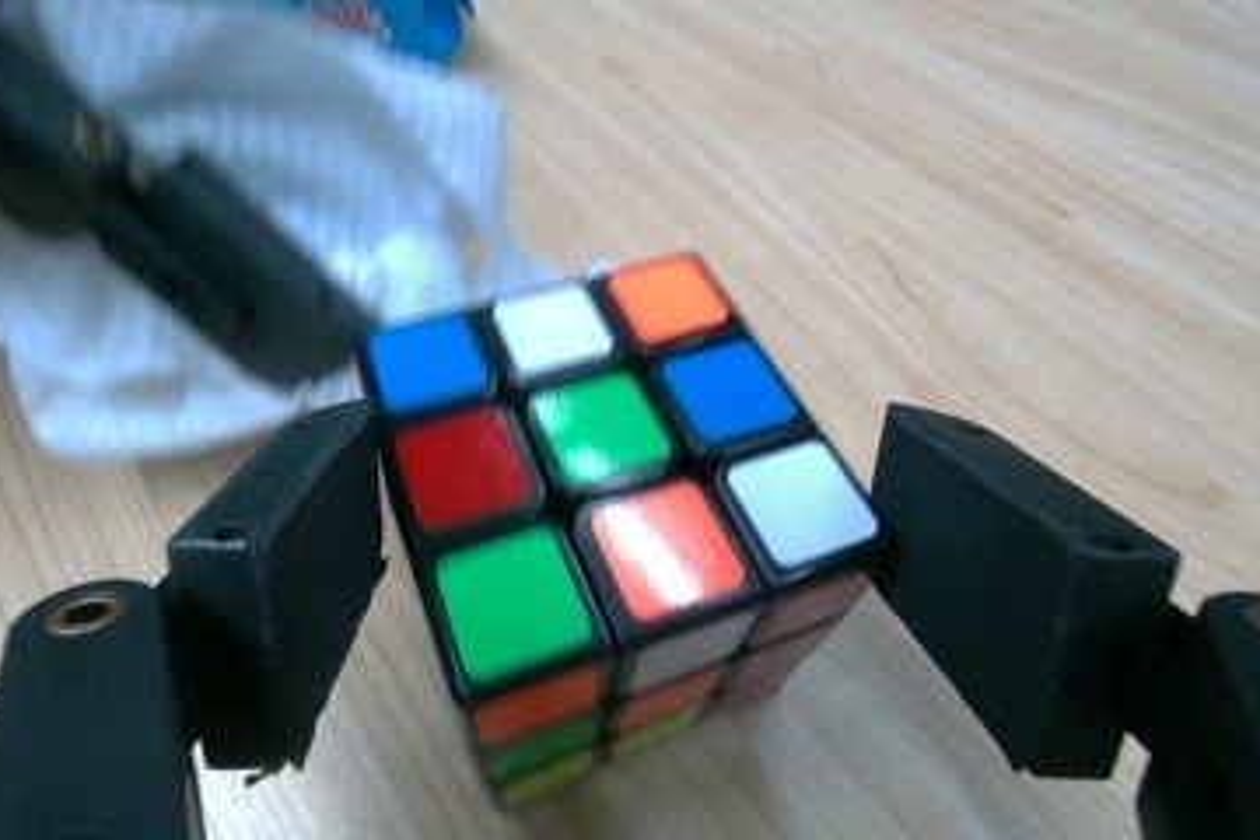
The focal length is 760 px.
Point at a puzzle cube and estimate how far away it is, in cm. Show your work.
Location: (645, 537)
Endpoints: (417, 581), (814, 422)
Size in the image = sqrt((814 - 417)^2 + (581 - 422)^2) = 428 px
Physical size ≈ 4.8 cm
Distance from the camera = focal length * physical size / size in the image = 760 * 4.8 / 428 = 8.5 cm
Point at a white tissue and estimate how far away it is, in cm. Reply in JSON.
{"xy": [351, 134], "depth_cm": 11.9}
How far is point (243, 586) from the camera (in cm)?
6.3
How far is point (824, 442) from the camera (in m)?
0.088
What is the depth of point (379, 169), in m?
0.121
